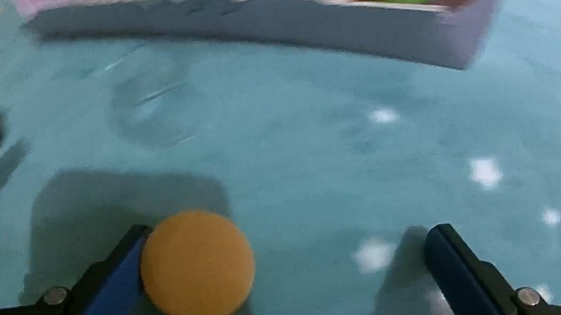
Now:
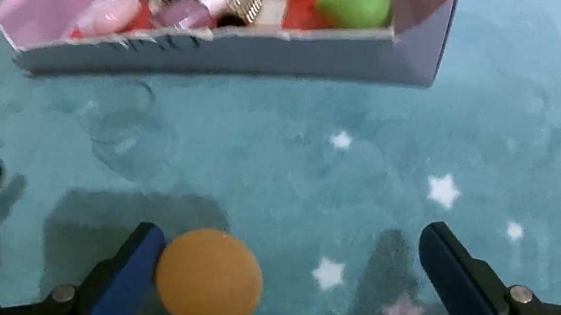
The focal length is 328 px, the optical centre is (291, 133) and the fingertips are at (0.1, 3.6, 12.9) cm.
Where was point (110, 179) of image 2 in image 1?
[124, 148]
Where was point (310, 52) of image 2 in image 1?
[350, 22]
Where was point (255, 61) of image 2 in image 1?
[289, 30]
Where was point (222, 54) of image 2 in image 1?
[254, 21]
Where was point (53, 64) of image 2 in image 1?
[69, 26]
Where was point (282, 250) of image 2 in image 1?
[313, 232]
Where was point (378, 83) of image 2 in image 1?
[416, 62]
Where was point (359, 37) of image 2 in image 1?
[405, 8]
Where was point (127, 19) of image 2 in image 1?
out of view
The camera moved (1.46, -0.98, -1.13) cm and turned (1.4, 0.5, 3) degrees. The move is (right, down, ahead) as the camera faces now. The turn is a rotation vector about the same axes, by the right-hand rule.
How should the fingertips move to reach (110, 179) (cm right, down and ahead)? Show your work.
Same point in image 1: (124, 148)
Lens distortion: too large to triangulate
Depth ≈ 15.2 cm
Right of the camera ≈ -9.4 cm
Down from the camera ≈ 2.4 cm
From the fingertips = (right, down, depth) - fingertips = (-9.4, 2.4, 15.2) - (0.1, 3.6, 12.9) = (-9.5, -1.2, 2.3) cm
Between the fingers? no
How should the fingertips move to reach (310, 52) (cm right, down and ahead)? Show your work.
Same point in image 1: (350, 22)
Lens distortion: too large to triangulate
Depth ≈ 15.9 cm
Right of the camera = (x - centre x) × depth / focal length = (310 - 291) × 15.9 / 328 = 0.9 cm
Down from the camera = (y - centre y) × depth / focal length = (52 - 133) × 15.9 / 328 = -3.9 cm
From the fingertips = (right, down, depth) - fingertips = (0.9, -3.9, 15.9) - (0.1, 3.6, 12.9) = (0.8, -7.5, 3.0) cm
Between the fingers? no
